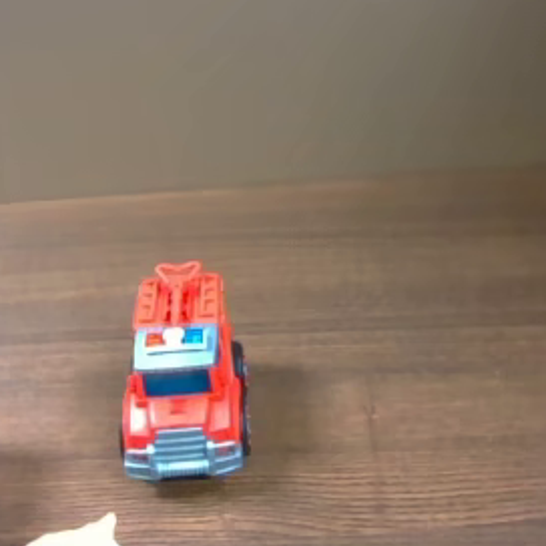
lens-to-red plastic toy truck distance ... 29.8cm.
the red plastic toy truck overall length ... 11.0cm.
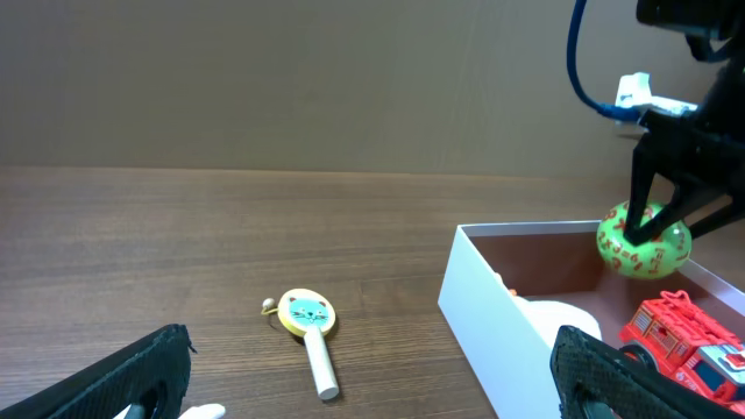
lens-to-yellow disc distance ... 32.4cm.
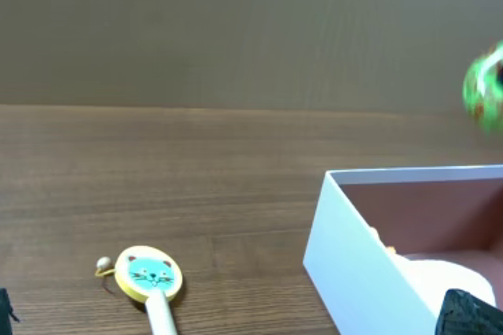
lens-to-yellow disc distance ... 32.4cm.
